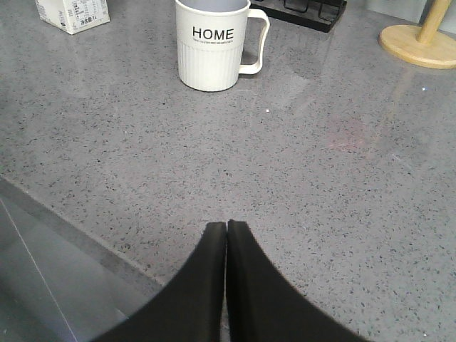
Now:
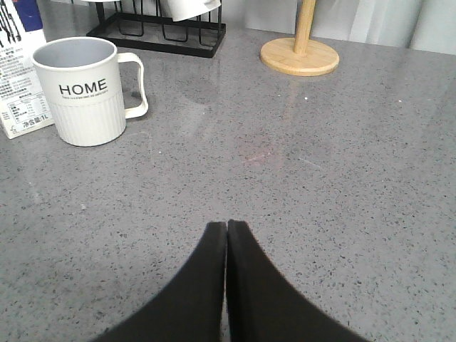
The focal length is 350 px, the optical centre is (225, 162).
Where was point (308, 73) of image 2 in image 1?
[430, 65]
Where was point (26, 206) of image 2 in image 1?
[148, 130]
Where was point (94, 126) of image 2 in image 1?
[214, 74]
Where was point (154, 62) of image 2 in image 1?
[270, 27]
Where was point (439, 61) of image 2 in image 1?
out of view
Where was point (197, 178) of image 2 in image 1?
[300, 141]
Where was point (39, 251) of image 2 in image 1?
[157, 169]
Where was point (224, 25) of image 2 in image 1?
[345, 3]
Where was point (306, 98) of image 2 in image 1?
[423, 89]
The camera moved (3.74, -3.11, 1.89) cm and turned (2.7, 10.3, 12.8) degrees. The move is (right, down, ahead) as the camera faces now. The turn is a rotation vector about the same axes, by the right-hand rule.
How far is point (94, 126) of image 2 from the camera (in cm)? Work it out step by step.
In image 1: (214, 74)
Lens distortion: small
Without the rotation = (214, 74) rotated by (-2.7, -10.3, -12.8) degrees = (133, 101)
Parallax in x = 133 − 94 = 39 px
Pixels from centre = 133 − 225 = -92 px
Depth = (focal length × move right − pixels from centre × move ahead) ÷ parallax = (350 × 3.74 − (-92) × 1.89) ÷ 39 = (1309 − (-173.88)) ÷ 39 = 1482.88 ÷ 39 = 38.0 cm
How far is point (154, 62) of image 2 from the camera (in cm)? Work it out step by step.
In image 1: (270, 27)
Lens distortion: small
Without the rotation = (270, 27) rotated by (-2.7, -10.3, -12.8) degrees = (178, 46)
Parallax in x = 178 − 154 = 24 px
Pixels from centre = 178 − 225 = -47 px
Depth = (focal length × move right − pixels from centre × move ahead) ÷ parallax = (350 × 3.74 − (-47) × 1.89) ÷ 24 = (1309 − (-88.83)) ÷ 24 = 1397.83 ÷ 24 = 58.2 cm
